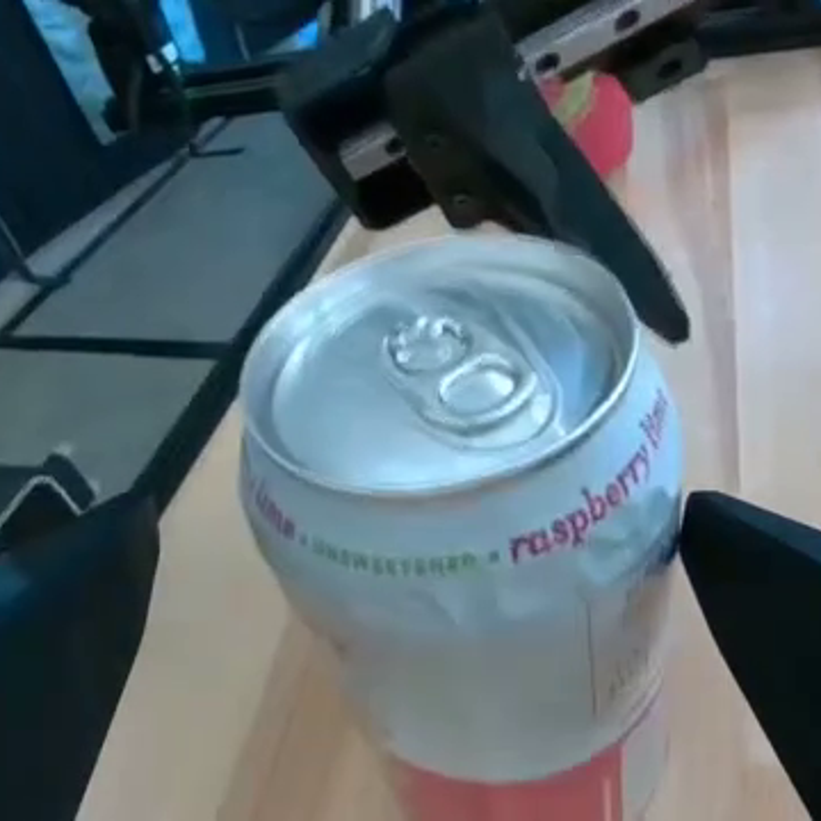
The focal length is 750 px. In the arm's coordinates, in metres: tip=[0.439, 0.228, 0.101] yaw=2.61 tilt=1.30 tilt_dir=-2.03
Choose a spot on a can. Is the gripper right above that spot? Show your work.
Can: at (452, 505)
Spot straight below the gripper: (438, 535)
Error right in the image ~ 0.004 m
Error up in the image ~ -0.011 m, after correcting for the viewing angle (in raw pixels, the point is above the landing spot)
Image right, in the arm's axes = (cos(yaw), sin(yaw)) = (cos(2.61), sin(2.61)) = (-0.862, 0.507)
Image up, in the arm's axes = (-sin(yaw), cos(yaw)) = (-0.507, -0.862)
Move = error right * image right + error up * image up = 0.004 * (-0.862, 0.507) + (-0.011) * (-0.507, -0.862) = (0.002, 0.012) m
Target = tip + move = (0.439, 0.228) + (0.002, 0.012) = (0.441, 0.240) m
Distance to move = sqrt(0.002**2 + 0.012**2) = 0.012 m
Lined up (within 0.02 m)? 0.012 < 0.02, so yes
